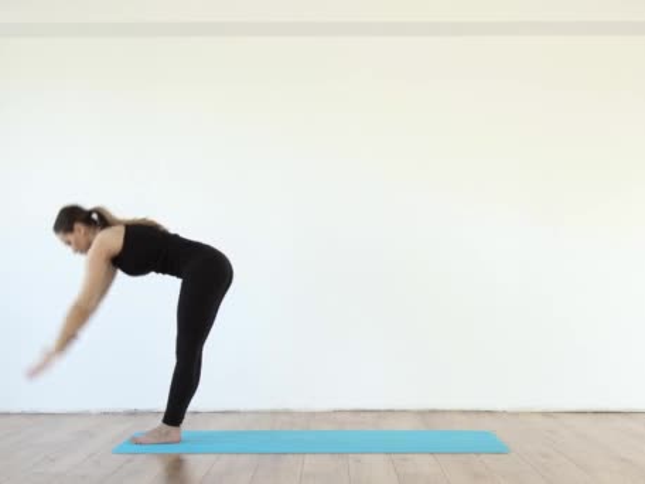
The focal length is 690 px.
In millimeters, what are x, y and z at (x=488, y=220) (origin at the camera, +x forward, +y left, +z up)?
(4108, -989, 130)

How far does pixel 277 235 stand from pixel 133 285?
0.91m

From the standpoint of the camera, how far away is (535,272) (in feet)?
13.4

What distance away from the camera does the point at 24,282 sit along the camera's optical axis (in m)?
4.09

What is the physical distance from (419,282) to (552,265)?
2.61 feet

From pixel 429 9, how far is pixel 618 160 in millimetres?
1449

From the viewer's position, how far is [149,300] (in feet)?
13.4

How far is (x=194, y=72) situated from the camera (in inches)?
164

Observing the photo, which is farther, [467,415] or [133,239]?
[467,415]

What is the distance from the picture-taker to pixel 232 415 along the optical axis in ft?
12.7

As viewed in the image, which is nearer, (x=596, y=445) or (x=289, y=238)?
(x=596, y=445)

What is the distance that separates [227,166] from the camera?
4131mm

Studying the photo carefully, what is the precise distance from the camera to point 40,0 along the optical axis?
155 inches

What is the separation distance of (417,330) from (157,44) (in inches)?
91.8

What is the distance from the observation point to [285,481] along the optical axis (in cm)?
237

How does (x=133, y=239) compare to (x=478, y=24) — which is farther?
(x=478, y=24)

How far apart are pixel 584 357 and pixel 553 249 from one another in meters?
0.65

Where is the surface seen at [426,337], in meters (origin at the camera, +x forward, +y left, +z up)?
(4.06, -0.61, -0.56)

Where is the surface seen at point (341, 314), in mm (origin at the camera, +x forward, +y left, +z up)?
(4072, -113, -431)

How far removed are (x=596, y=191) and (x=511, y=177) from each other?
1.68 feet

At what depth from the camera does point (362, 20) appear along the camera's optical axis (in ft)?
12.9
